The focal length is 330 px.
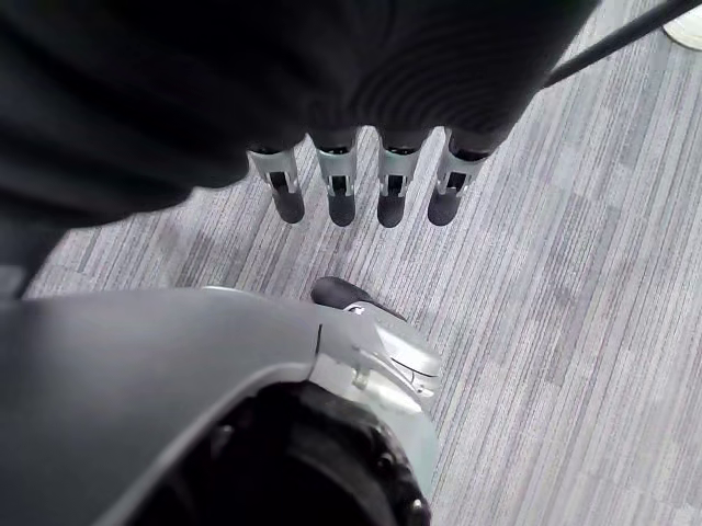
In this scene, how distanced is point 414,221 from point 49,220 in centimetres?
60.6

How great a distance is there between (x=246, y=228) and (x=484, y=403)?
559 mm

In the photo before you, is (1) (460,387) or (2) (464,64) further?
(1) (460,387)

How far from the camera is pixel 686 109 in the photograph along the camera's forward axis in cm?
64.6

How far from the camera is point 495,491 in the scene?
603mm

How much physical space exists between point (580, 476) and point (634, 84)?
76.5cm

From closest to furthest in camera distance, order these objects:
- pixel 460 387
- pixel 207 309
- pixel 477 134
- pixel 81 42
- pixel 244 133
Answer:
pixel 81 42
pixel 244 133
pixel 477 134
pixel 207 309
pixel 460 387

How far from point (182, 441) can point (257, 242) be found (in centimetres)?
56.8

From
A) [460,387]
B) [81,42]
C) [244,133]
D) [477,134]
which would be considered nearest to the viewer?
[81,42]

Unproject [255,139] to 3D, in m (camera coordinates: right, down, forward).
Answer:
(-0.018, -0.029, 0.070)

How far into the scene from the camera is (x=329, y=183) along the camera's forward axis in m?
0.15

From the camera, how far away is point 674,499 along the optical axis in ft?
1.95

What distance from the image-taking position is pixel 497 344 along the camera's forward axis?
2.044ft

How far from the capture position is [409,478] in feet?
0.48

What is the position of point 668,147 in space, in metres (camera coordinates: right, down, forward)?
(0.644, -0.255, 0.642)

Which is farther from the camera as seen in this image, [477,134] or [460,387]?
[460,387]

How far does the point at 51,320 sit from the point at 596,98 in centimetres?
88.9

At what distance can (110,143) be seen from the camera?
58 mm

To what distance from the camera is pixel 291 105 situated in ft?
0.21

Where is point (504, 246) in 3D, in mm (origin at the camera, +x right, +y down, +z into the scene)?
(310, -59, 636)

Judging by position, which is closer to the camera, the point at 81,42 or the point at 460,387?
the point at 81,42

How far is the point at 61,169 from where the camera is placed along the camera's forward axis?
0.216ft

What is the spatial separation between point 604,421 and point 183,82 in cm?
81.1
